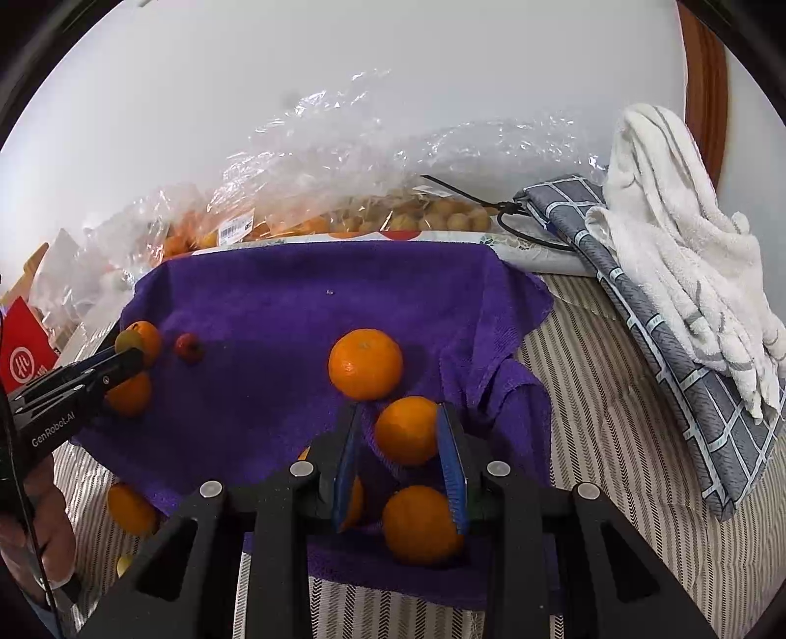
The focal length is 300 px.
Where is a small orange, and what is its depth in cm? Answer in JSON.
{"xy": [407, 430], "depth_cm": 12.4}
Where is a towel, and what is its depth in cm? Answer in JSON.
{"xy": [320, 305], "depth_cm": 22.2}
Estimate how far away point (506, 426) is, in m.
0.119
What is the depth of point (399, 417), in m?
0.128
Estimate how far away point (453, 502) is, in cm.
7.4
